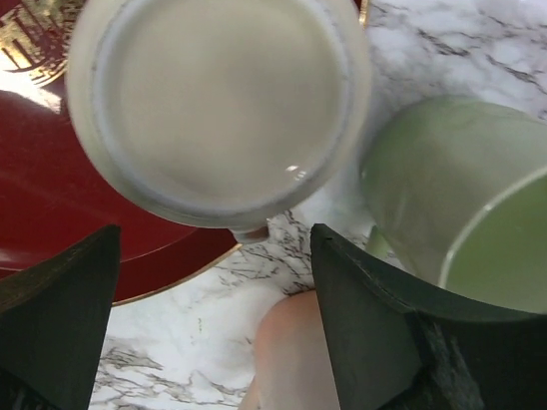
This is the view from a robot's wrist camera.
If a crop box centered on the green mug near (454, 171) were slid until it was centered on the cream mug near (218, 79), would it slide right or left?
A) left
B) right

A

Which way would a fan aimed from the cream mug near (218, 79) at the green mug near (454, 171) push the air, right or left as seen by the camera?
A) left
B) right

B

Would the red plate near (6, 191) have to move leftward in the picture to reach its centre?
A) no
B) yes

A

